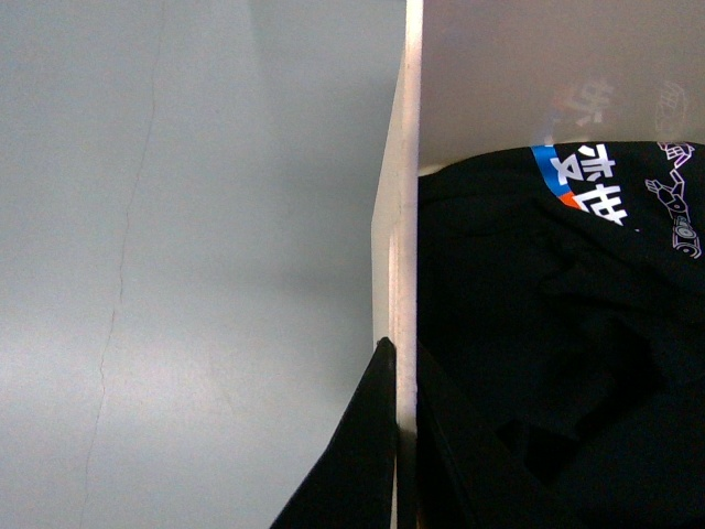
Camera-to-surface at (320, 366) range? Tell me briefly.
About 35.7 cm from the camera.
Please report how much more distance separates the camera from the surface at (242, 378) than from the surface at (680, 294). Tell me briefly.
Estimated 8.9 cm.
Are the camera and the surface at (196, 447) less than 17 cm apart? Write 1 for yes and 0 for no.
0
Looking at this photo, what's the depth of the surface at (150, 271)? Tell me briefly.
Around 37.2 cm.
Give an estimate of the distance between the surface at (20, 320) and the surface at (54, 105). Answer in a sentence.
My estimate is 19.5 cm.
